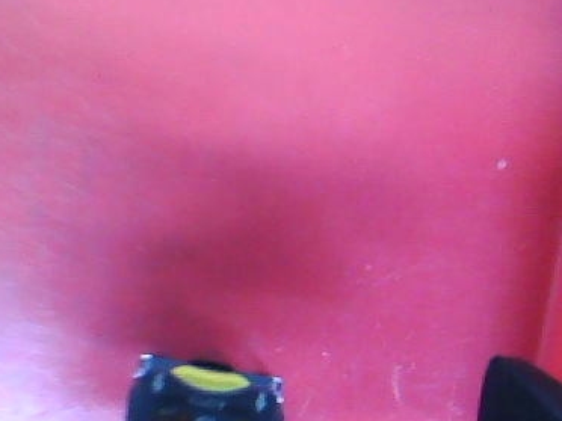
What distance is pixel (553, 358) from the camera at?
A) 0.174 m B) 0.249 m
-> A
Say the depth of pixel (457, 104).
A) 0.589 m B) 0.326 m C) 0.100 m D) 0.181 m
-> D
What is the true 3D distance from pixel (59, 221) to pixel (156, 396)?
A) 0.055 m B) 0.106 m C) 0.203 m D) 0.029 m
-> A
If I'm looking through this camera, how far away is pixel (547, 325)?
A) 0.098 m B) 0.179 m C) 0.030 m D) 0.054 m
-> B
